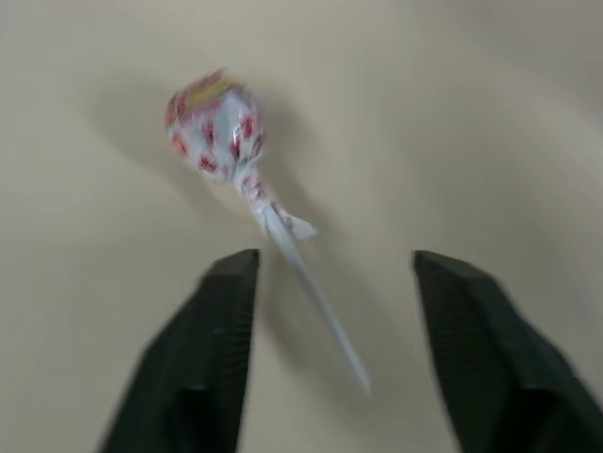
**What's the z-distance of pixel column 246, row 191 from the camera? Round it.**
Maybe 11 centimeters.

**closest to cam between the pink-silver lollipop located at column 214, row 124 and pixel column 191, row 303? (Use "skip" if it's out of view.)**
Pixel column 191, row 303 is nearer the lens.

